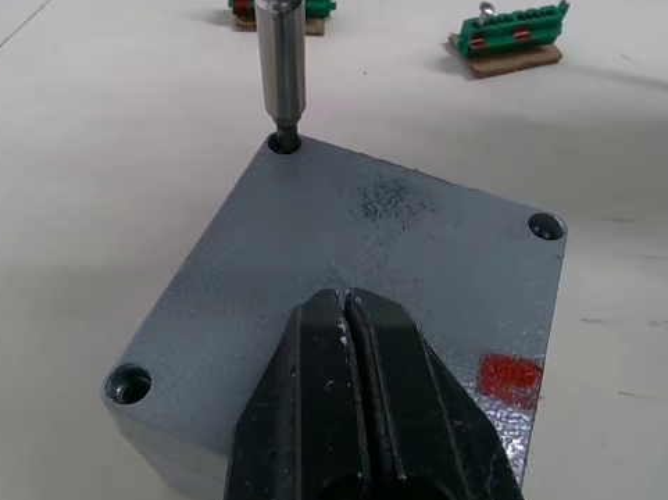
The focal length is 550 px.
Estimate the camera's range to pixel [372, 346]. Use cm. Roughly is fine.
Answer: ~8 centimeters
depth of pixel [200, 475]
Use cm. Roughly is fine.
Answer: ~10 centimeters
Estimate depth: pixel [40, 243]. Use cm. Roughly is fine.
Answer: ~18 centimeters
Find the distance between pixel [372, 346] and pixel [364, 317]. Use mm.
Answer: ~10 millimeters
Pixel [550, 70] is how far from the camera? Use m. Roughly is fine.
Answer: ~0.26 meters
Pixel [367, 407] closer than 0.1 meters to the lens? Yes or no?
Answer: yes
